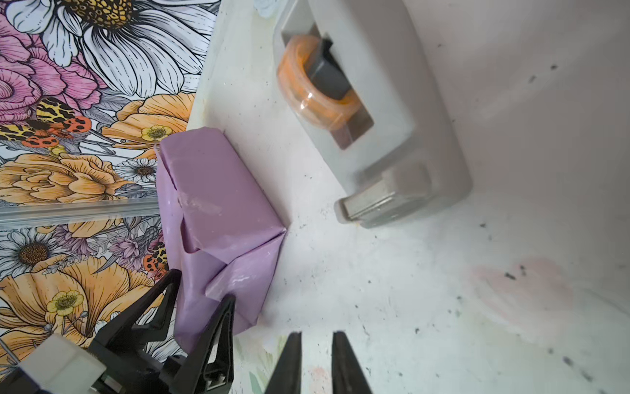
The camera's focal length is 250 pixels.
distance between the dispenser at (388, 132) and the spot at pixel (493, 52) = 5 centimetres
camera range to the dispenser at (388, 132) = 11 centimetres
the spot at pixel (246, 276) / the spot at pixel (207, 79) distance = 29 centimetres
